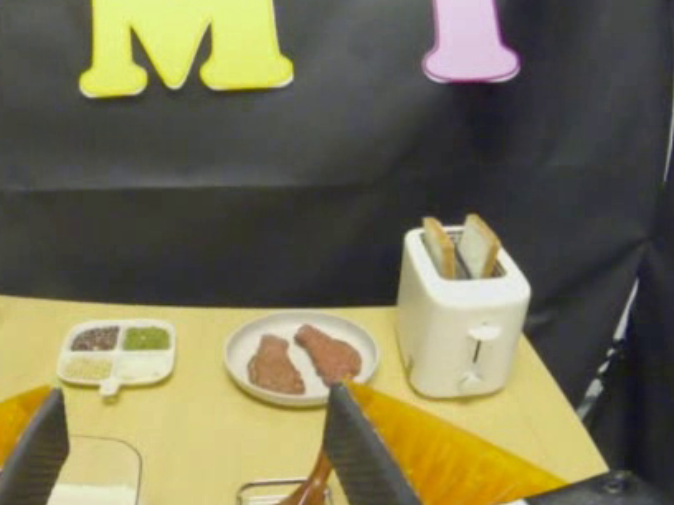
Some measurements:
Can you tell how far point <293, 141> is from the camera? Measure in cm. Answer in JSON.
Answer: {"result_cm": 84.8}
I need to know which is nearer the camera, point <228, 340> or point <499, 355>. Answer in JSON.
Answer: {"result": "point <499, 355>"}
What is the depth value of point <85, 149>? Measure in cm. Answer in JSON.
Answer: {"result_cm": 80.2}
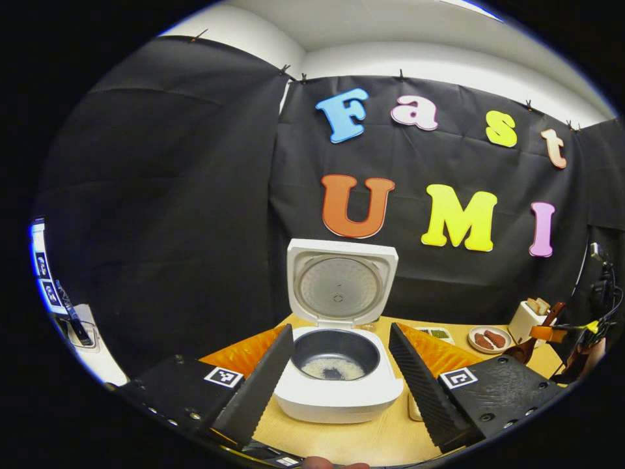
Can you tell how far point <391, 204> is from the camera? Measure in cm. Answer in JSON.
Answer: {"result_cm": 78.6}
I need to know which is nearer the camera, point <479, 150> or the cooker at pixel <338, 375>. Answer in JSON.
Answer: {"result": "cooker at pixel <338, 375>"}
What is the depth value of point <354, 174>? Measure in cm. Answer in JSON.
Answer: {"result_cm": 83.5}
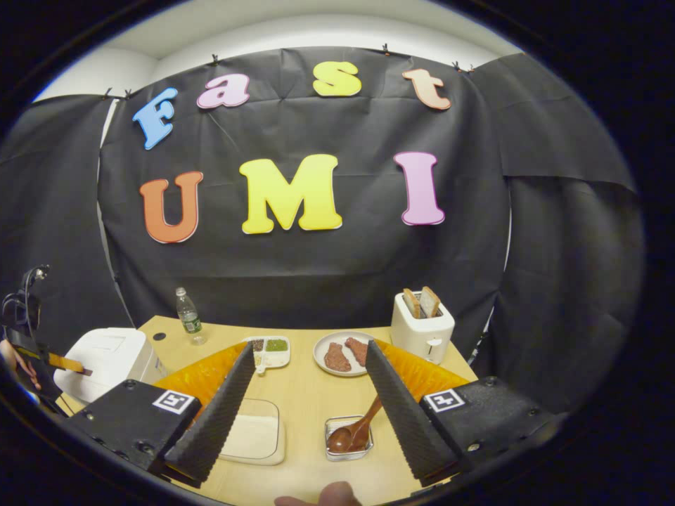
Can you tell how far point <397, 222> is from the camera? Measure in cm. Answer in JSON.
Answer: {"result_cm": 80.0}
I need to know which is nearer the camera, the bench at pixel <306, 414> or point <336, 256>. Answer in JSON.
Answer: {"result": "bench at pixel <306, 414>"}
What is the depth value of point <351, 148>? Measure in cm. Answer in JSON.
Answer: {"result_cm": 76.2}
